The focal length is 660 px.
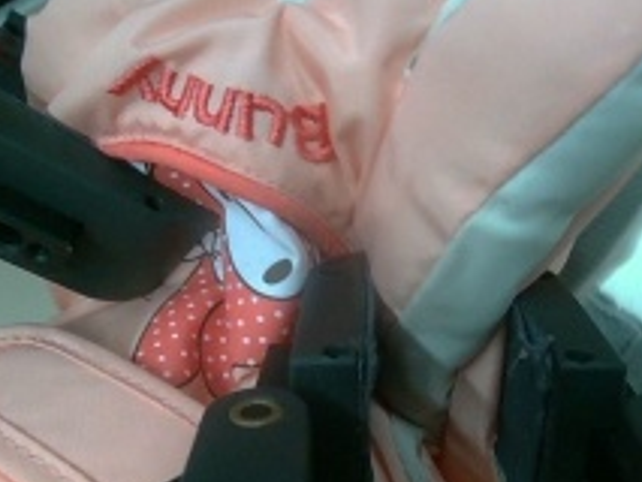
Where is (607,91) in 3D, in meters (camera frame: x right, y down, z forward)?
(0.031, -0.016, 0.071)

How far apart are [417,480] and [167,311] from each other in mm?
42

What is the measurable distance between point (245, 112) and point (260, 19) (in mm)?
14

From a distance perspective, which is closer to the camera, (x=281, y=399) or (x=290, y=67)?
(x=281, y=399)

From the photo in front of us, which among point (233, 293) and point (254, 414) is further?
point (233, 293)

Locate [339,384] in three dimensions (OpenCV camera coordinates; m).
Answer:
(0.002, 0.015, 0.069)

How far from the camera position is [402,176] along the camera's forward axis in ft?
0.282

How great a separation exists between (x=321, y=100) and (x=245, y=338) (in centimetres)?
3.4

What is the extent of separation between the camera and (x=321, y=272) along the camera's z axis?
9.0 centimetres

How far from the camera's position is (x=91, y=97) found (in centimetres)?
10.0

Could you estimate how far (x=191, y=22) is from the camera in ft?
0.327

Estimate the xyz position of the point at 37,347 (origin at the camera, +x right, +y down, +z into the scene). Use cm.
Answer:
(-3.7, 1.4, 8.8)

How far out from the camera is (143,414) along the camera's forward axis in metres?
0.083

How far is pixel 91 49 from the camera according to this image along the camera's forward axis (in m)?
0.100

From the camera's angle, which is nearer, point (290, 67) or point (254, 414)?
point (254, 414)

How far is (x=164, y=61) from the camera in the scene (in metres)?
0.096

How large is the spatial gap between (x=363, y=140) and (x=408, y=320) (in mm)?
26

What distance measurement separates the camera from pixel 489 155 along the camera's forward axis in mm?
77

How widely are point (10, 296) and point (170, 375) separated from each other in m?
0.132

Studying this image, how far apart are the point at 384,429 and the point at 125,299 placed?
41 millimetres

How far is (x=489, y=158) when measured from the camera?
0.077 m
